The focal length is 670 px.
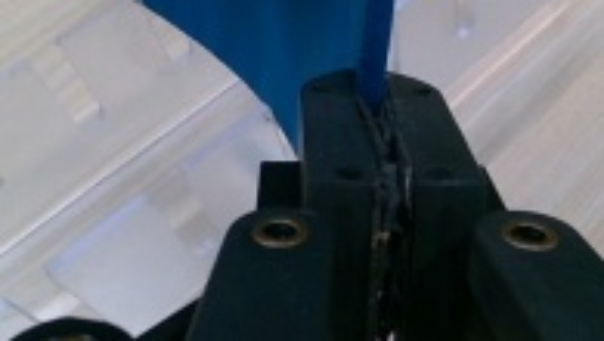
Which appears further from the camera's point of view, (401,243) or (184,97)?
(184,97)

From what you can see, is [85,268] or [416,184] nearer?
[416,184]

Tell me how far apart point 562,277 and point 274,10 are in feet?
0.37

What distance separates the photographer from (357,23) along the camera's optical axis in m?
0.11

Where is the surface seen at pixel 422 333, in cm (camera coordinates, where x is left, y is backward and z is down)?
(-1.5, -8.5, 2.0)

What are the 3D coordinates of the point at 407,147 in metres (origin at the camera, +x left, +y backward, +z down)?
(-0.014, -0.088, -0.003)

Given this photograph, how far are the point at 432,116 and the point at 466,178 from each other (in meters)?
0.02

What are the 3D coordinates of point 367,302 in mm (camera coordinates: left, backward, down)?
(-8, -85, 16)

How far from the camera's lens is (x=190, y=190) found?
0.578ft

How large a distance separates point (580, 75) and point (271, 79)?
13.7 cm

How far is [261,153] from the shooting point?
7.41 inches

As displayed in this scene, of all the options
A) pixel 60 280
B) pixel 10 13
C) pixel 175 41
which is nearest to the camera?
pixel 60 280

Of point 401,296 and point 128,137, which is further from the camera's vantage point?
point 128,137

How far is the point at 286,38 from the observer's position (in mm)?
165

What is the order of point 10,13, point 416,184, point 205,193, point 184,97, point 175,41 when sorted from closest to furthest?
point 416,184 < point 205,193 < point 175,41 < point 184,97 < point 10,13

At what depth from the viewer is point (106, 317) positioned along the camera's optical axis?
7.24 inches

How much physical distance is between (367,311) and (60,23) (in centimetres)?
25.5

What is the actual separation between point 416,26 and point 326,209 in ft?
0.46

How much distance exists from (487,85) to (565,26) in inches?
1.80

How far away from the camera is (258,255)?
7.1cm

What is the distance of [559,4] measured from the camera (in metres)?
0.28

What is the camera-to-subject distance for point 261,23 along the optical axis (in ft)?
0.56

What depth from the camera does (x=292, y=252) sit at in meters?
0.07
